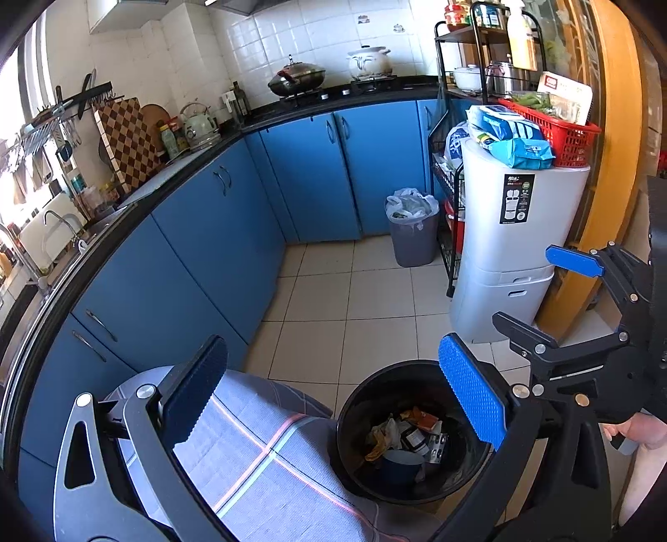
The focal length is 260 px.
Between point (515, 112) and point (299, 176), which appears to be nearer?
point (515, 112)

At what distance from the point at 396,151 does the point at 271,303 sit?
960mm

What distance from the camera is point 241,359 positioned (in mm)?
981

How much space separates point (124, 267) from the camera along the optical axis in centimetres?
50.1

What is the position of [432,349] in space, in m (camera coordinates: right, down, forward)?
(0.382, 0.308, 0.895)

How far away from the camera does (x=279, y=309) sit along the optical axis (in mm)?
1226

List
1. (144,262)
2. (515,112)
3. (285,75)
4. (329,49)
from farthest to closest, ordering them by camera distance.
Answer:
(329,49), (285,75), (144,262), (515,112)

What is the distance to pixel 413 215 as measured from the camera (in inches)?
41.13

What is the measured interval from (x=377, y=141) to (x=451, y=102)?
39.4 centimetres

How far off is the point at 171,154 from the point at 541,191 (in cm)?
165.3

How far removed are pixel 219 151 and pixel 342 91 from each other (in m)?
0.71

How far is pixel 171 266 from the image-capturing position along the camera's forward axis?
67.2cm

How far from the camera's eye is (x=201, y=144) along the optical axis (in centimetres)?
115.0

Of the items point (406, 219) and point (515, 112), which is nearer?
point (515, 112)

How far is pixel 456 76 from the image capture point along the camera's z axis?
672mm

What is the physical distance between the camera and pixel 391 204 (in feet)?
3.66

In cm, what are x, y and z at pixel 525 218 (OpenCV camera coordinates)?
(46.0, -12.1, 48.1)
